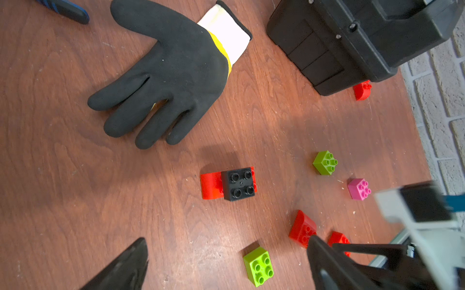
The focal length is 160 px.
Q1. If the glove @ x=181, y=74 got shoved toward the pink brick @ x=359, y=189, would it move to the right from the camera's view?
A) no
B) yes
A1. B) yes

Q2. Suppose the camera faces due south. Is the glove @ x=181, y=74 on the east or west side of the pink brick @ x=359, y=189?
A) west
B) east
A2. B) east

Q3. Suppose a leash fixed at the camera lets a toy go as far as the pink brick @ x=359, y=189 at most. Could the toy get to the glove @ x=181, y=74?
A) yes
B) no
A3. A) yes

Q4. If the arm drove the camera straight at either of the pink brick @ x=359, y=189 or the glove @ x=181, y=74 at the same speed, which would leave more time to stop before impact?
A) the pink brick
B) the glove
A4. A) the pink brick

